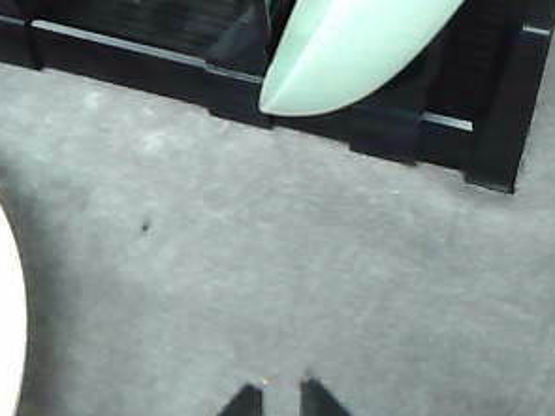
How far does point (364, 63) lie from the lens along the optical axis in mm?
186

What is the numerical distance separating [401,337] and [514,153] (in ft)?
0.212

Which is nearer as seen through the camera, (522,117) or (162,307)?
(522,117)

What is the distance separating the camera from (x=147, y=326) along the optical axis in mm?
265

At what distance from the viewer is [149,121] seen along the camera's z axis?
300mm

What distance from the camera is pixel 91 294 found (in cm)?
27.2

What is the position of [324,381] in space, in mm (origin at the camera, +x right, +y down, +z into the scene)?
(14, 51, 251)

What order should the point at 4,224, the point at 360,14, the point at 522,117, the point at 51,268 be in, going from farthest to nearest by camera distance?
the point at 51,268 > the point at 4,224 > the point at 522,117 > the point at 360,14

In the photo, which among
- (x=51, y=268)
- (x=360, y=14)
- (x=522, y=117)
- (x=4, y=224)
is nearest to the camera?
(x=360, y=14)

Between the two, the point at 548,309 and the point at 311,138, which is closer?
the point at 548,309

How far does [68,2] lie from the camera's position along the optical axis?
0.317 metres

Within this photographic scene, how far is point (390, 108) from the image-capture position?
0.863 ft

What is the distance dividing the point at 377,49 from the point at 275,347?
0.109 meters

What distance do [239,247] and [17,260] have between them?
6.8cm

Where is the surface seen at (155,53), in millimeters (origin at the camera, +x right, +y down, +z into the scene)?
(-41, -52, 285)

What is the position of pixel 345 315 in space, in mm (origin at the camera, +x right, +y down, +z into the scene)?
(21, 33, 259)

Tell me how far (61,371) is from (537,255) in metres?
0.150

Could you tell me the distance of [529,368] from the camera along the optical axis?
246 mm

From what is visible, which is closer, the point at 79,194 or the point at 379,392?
the point at 379,392

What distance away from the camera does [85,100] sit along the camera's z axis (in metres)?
0.307

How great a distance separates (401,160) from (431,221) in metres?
0.023

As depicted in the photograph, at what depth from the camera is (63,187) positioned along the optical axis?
0.957ft

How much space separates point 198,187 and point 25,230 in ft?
0.196
